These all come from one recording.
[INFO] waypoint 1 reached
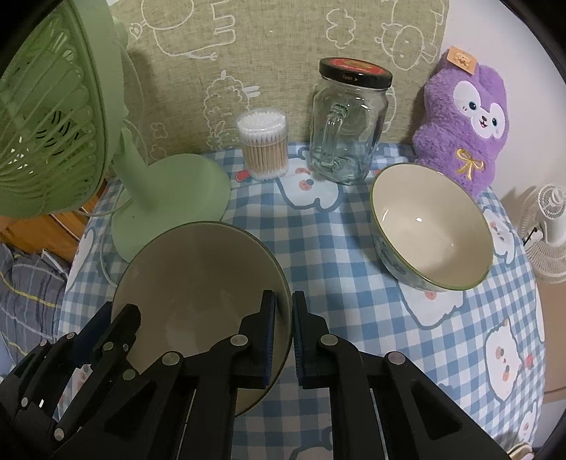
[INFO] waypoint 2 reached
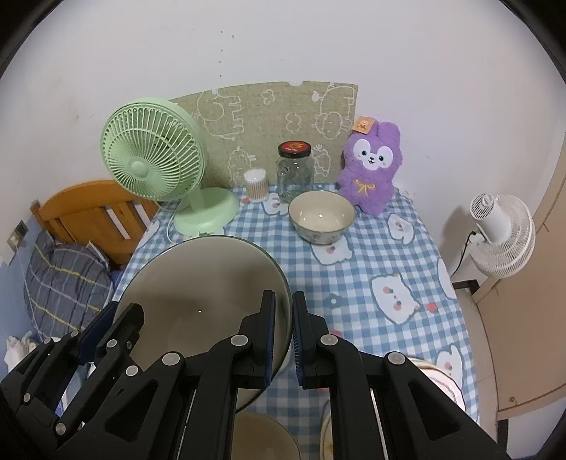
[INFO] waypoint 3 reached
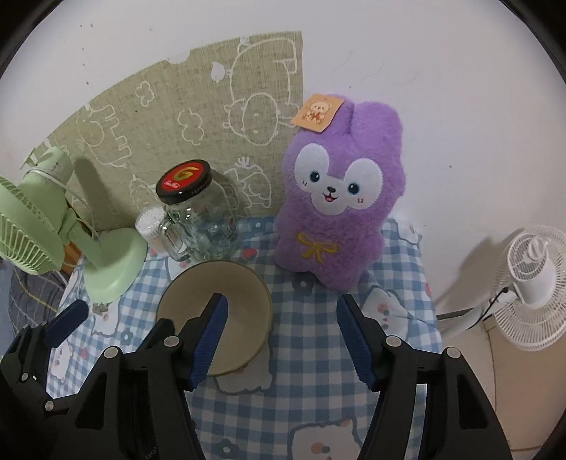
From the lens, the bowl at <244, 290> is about 227 mm away.
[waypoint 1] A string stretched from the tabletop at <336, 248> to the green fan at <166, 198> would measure 195 mm.
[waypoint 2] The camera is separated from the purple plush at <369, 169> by 426 mm.
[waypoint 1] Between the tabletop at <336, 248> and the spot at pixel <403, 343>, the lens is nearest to the spot at pixel <403, 343>.
